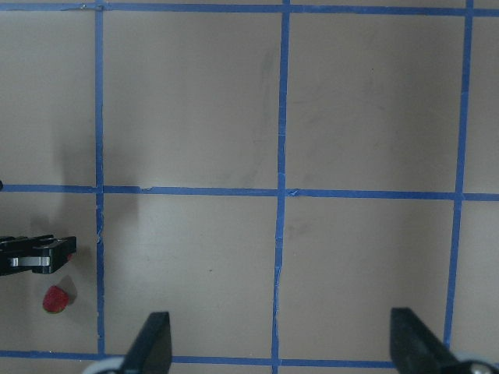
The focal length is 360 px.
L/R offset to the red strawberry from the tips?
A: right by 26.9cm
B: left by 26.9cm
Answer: B
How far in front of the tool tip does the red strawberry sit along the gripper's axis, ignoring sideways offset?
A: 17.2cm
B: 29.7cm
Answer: B
